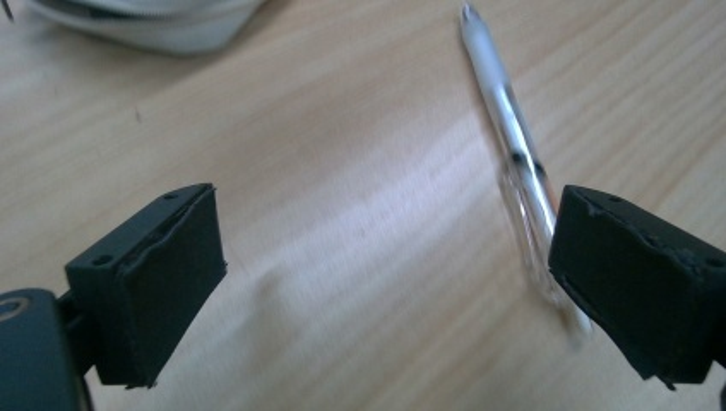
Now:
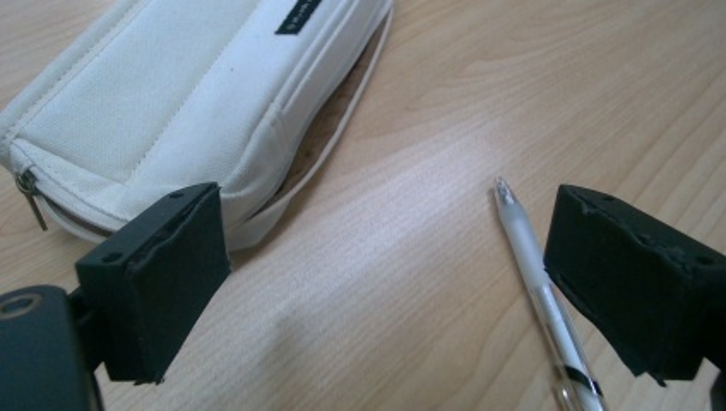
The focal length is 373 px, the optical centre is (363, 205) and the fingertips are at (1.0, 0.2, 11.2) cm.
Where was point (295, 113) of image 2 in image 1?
out of view
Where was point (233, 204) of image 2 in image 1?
out of view
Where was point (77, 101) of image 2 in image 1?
out of view
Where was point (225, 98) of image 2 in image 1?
out of view
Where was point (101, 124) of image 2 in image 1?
out of view
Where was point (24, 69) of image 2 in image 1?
out of view
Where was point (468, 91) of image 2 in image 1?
out of view
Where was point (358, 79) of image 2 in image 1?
out of view
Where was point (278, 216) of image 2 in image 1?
[238, 20]
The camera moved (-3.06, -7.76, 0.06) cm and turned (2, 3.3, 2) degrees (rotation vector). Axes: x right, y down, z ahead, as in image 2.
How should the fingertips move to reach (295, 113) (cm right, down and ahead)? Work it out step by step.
In image 1: out of view, so can't triangulate
Depth by eye ≈ 15.3 cm
Right of the camera = (x − centre x) × depth / focal length = (295 − 363) × 15.3 / 373 = -2.8 cm
Down from the camera = (y − centre y) × depth / focal length = (113 − 205) × 15.3 / 373 = -3.8 cm
From the fingertips = (right, down, depth) − fingertips = (-2.8, -3.8, 15.3) − (1.0, 0.2, 11.2) = (-3.8, -4.0, 4.1) cm
Would closing now pinch that exact spot? no
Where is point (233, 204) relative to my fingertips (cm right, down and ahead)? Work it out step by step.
In image 1: out of view, so can't triangulate
Depth by eye ≈ 13.6 cm
Right of the camera = (x − centre x) × depth / focal length = (233 − 363) × 13.6 / 373 = -4.7 cm
Down from the camera = (y − centre y) × depth / focal length = (204 − 205) × 13.6 / 373 = 0.0 cm
From the fingertips = (right, down, depth) − fingertips = (-4.7, 0.0, 13.6) − (1.0, 0.2, 11.2) = (-5.7, -0.2, 2.4) cm
Would closing now pinch that exact spot? no
